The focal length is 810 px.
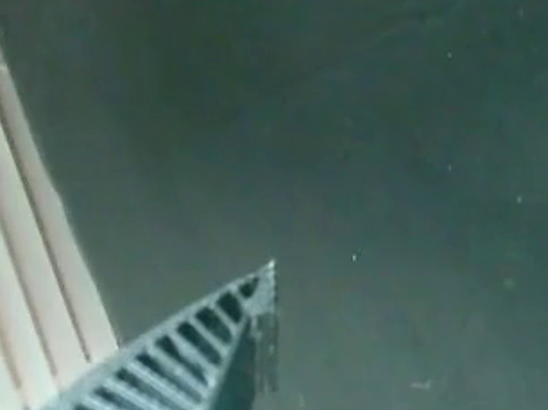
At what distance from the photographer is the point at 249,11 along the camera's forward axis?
0.392m

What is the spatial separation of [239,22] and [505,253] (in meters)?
0.170

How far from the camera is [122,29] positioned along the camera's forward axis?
44.8 cm

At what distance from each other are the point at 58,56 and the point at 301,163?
0.176 metres

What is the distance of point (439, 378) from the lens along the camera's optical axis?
1.295ft

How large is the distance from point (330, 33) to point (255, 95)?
0.058 metres

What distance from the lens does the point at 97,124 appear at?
487 mm

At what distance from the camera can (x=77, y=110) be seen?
49.3 cm

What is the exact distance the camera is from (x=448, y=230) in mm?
364

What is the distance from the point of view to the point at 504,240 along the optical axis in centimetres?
34.9

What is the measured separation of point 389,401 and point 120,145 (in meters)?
0.209

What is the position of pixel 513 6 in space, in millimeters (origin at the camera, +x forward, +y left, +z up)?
(315, -96, 80)

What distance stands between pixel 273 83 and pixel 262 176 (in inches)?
2.02

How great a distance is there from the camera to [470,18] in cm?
32.7

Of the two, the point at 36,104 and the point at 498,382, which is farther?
the point at 36,104

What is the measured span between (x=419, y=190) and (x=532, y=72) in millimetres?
78

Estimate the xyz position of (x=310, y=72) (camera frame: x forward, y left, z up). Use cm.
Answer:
(38.2, -1.7, 6.3)

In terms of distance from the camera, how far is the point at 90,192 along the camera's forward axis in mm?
511

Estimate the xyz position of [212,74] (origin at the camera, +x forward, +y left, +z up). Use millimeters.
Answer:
(421, 32, 68)
